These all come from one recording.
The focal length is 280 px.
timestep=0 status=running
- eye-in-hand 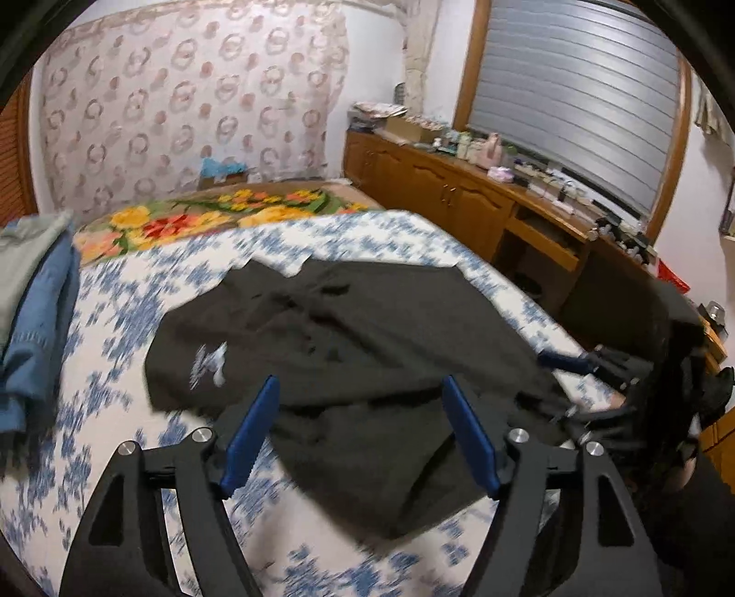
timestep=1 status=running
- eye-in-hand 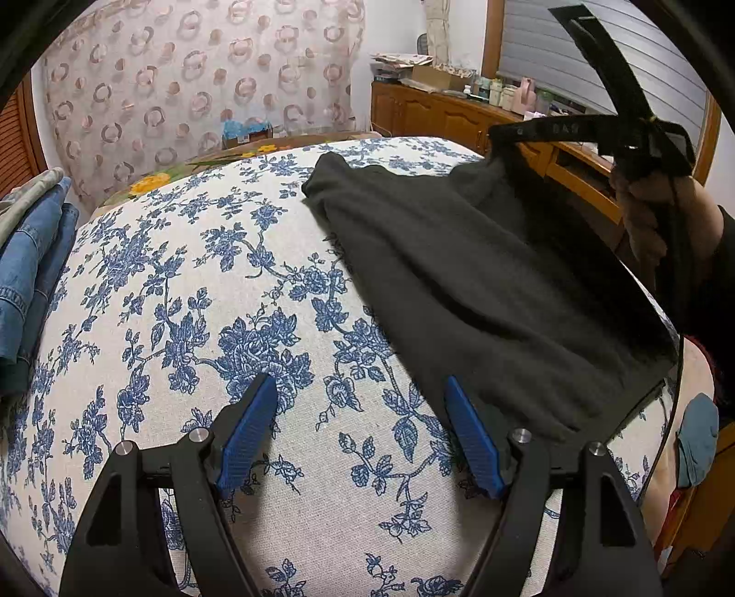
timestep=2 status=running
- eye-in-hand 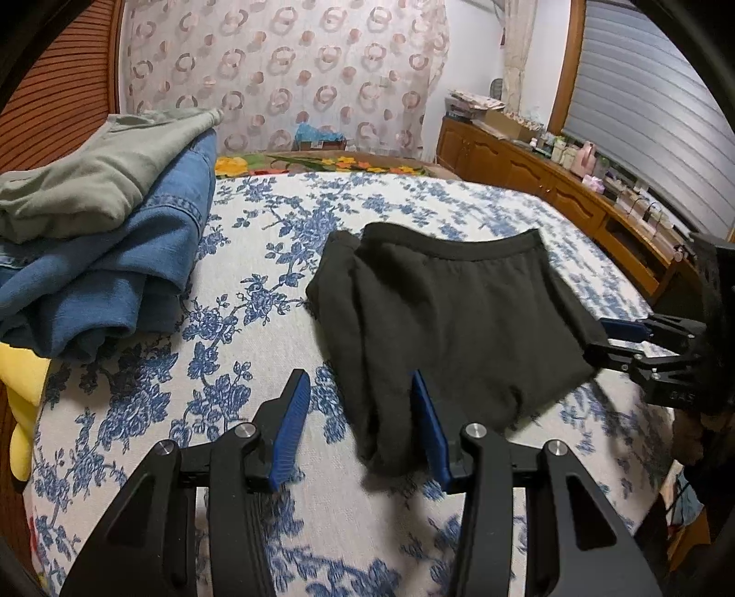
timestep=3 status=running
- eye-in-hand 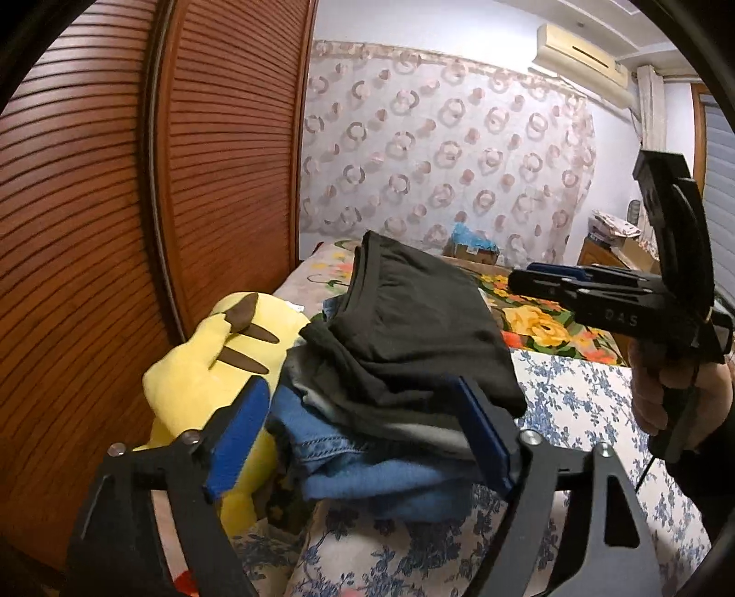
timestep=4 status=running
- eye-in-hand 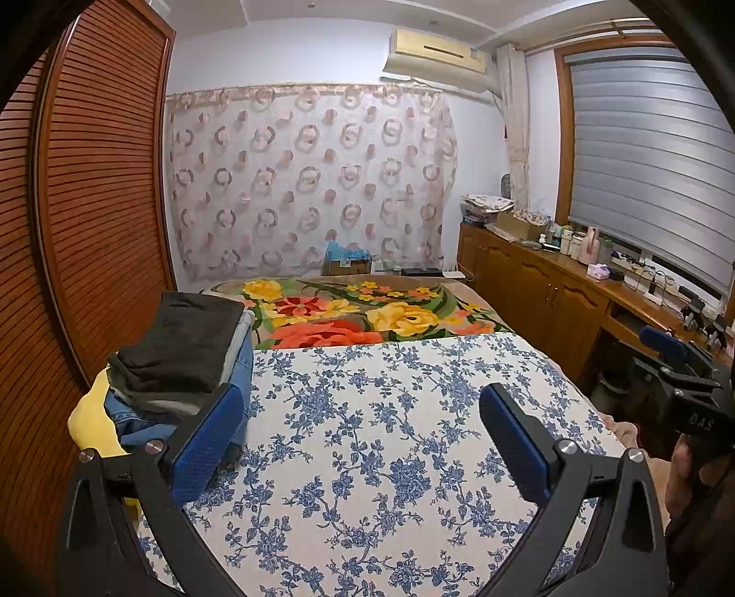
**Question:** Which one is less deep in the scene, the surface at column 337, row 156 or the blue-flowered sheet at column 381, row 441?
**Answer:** blue-flowered sheet at column 381, row 441

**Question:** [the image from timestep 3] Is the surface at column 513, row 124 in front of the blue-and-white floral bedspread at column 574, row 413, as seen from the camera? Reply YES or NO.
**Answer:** NO

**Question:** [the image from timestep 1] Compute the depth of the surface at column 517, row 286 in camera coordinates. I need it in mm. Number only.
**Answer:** 152

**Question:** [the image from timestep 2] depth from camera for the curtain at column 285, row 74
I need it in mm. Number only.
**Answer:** 1244

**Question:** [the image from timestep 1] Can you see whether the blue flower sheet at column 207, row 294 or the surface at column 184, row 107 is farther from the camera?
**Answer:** surface at column 184, row 107

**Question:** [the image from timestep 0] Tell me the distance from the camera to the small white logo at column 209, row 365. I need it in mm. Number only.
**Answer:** 184

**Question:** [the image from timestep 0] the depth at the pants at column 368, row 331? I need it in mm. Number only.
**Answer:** 232

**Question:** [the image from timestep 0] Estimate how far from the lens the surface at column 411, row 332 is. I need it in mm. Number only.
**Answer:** 247

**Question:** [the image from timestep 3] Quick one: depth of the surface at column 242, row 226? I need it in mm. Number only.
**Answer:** 707

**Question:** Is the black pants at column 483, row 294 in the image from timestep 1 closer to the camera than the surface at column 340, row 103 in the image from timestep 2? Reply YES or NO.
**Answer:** YES

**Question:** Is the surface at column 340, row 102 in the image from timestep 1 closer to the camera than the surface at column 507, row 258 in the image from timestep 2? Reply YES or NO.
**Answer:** NO

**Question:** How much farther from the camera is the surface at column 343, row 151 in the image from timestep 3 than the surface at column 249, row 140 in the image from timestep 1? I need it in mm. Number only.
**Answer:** 275

